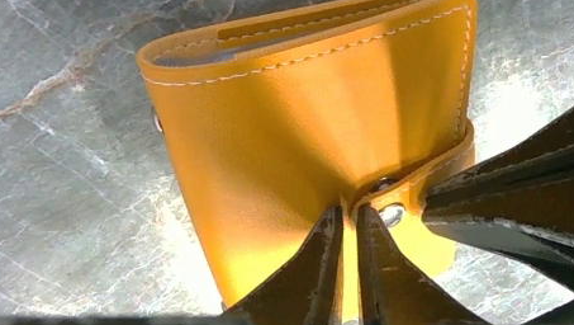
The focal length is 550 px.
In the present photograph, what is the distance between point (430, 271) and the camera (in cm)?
17.3

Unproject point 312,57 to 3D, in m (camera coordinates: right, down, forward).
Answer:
(0.006, -0.022, 0.116)

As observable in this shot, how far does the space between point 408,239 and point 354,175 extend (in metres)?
0.033

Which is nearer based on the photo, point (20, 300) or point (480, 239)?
point (480, 239)

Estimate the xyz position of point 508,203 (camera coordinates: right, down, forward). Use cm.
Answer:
(4.8, 0.9, 11.4)

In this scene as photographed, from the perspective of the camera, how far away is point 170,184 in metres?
0.149

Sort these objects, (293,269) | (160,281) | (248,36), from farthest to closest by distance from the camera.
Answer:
(160,281) > (248,36) > (293,269)

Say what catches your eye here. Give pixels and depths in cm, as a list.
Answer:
- card holder (318, 99): 12.3 cm

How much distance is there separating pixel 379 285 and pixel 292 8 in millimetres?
68

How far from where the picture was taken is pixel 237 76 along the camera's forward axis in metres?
0.114

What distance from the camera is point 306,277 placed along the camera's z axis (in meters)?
0.096

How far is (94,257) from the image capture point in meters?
0.156

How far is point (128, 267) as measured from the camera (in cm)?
16.2

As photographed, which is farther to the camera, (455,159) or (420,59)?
(455,159)

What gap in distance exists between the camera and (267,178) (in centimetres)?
13.2

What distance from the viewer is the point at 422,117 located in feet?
0.447

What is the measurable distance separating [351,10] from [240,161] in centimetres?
4.3

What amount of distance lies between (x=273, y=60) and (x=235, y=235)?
0.050 meters
